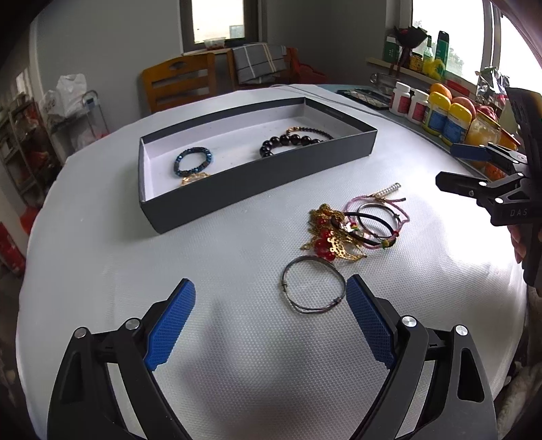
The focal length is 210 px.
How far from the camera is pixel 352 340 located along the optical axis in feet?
0.38

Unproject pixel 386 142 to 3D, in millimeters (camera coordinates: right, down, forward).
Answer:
(202, -137, 310)

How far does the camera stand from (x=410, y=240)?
0.552ft

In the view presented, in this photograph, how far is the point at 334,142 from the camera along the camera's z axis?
0.706 feet

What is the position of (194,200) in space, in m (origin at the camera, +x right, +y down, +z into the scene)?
(-0.066, -0.017, 0.173)

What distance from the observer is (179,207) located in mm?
170

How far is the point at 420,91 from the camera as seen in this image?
361 mm

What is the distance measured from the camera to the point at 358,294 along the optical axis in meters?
0.09

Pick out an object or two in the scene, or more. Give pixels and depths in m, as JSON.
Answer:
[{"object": "desk", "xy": [237, 339], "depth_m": 0.119}]

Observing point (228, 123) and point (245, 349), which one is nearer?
point (245, 349)

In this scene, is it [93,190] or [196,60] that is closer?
[93,190]

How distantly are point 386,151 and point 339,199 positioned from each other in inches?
6.44

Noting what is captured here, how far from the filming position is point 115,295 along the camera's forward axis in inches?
5.25

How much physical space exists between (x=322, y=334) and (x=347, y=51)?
1.33 metres

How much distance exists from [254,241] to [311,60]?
1.35 m

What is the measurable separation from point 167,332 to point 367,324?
87mm

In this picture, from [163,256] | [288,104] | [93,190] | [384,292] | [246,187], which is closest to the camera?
[384,292]

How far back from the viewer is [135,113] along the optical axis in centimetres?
92.4
